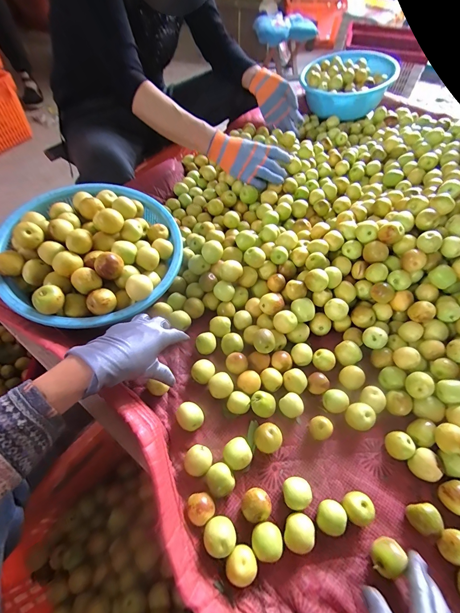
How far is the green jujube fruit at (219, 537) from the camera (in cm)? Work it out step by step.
Edge pixels: (219, 515), (219, 559)
Physical span ≈ 4.8 cm
Apparent span = 559 − 515 = 44 px
Focal length ≈ 290 px
Depth = focal length × physical span / apparent span = 290 × 4.8 / 44 = 31.6 cm
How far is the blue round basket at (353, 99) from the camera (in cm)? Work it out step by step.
Edge pixels: (299, 77), (398, 77)
Physical span ≈ 29.7 cm
Apparent span = 398 − 299 = 99 px
Depth = focal length × physical span / apparent span = 290 × 29.7 / 99 = 87.0 cm
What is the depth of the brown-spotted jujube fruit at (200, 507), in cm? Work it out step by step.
Edge pixels: (200, 492), (200, 527)
Physical span ≈ 4.0 cm
Apparent span = 527 − 492 = 35 px
Depth = focal length × physical span / apparent span = 290 × 4.0 / 35 = 33.1 cm
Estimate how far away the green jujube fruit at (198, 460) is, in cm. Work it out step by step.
Edge pixels: (197, 444), (197, 477)
Physical span ≈ 4.1 cm
Apparent span = 477 − 444 = 33 px
Depth = focal length × physical span / apparent span = 290 × 4.1 / 33 = 36.0 cm
